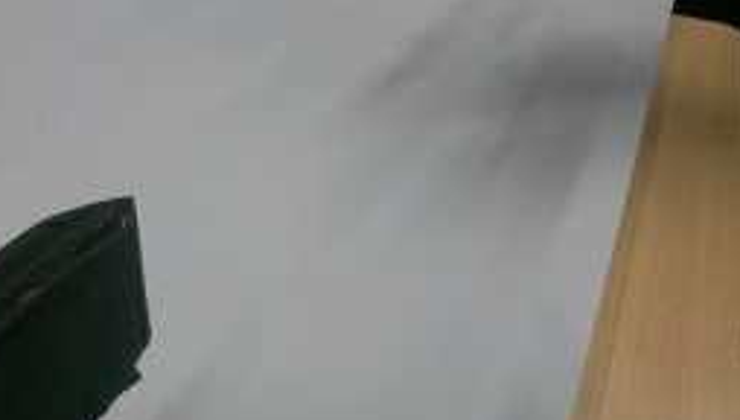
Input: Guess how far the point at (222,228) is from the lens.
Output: roughly 252 millimetres
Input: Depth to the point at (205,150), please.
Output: roughly 292 millimetres
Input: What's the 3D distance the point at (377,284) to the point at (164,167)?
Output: roughly 116 millimetres
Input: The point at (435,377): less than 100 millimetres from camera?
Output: no
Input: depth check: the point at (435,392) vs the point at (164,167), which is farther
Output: the point at (164,167)
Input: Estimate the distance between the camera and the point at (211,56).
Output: roughly 362 millimetres
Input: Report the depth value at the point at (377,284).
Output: roughly 229 millimetres
